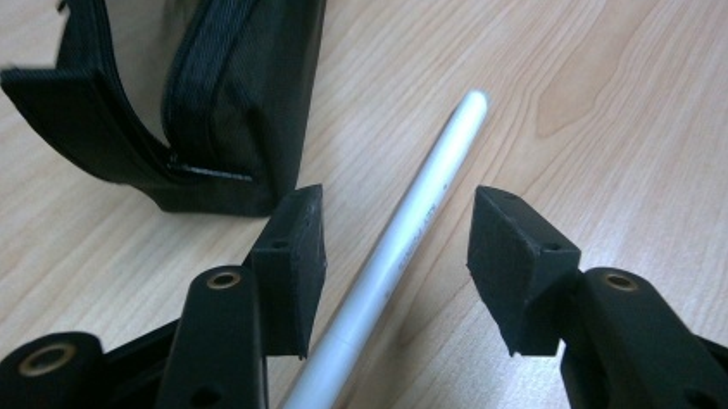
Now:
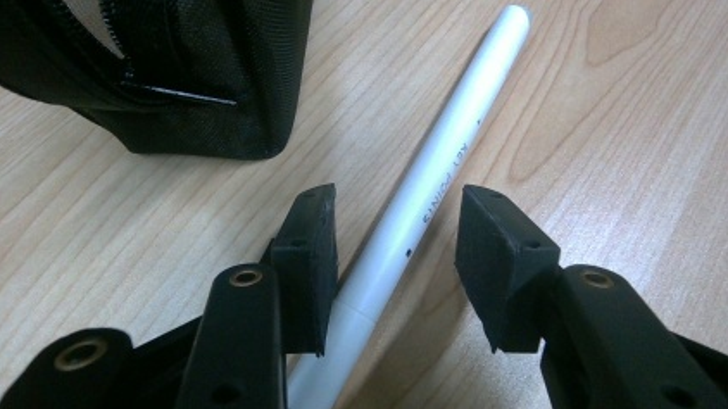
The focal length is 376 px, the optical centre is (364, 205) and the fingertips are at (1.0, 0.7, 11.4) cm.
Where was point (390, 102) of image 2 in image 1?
[375, 168]
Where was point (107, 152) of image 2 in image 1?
[142, 210]
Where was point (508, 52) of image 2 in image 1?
[469, 129]
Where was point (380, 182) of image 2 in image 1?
[365, 235]
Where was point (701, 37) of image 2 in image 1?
[630, 112]
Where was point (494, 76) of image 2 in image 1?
[458, 148]
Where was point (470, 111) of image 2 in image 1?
[440, 175]
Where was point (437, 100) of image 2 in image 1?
[413, 168]
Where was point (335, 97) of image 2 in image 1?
[330, 164]
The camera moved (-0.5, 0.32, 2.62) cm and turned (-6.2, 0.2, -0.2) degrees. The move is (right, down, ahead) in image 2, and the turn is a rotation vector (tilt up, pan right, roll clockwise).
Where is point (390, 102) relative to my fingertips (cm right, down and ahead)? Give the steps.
Same point in image 1: (375, 168)
Lens distortion: small
Corrected for the turn = (375, 168) rotated by (6.2, -0.2, 0.2) degrees = (374, 126)
Shift in y = 126 - 102 = 24 px
Pixels from centre = 126 - 205 = -79 px
Depth = (focal length * move down - pixels from centre * move ahead) / shift = (376 * 0.32 - (-79) * 2.62) / 24 = (120.32 - (-206.98)) / 24 = 327.3 / 24 = 13.6 cm
Right of the camera = (x - centre x) * depth / focal length = (390 - 364) * 13.6 / 376 = 0.9 cm
Down from the camera = (y - centre y) * depth / focal length = (102 - 205) * 13.6 / 376 = -3.7 cm
Offset = (right, down, depth) - fingertips = (0.9, -3.7, 13.6) - (1.0, 0.7, 11.4) = (-0.1, -4.4, 2.2) cm
Between the fingers? no
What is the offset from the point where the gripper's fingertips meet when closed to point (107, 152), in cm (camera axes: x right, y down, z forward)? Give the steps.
Same point in image 1: (142, 210)
Lens distortion: small
Corrected for the turn = (142, 210) rotated by (6.2, -0.2, 0.2) degrees = (139, 168)
Shift in x = 139 - 107 = 32 px
Pixels from centre = 139 - 364 = -225 px
Depth = (focal length * move right - pixels from centre * move ahead) / shift = (376 * (-0.5) - (-225) * 2.62) / 32 = (-188 - (-589.5)) / 32 = 401.5 / 32 = 12.5 cm
Right of the camera = (x - centre x) * depth / focal length = (107 - 364) * 12.5 / 376 = -8.5 cm
Down from the camera = (y - centre y) * depth / focal length = (152 - 205) * 12.5 / 376 = -1.8 cm
Offset = (right, down, depth) - fingertips = (-8.5, -1.8, 12.5) - (1.0, 0.7, 11.4) = (-9.5, -2.5, 1.1) cm
Between the fingers? no
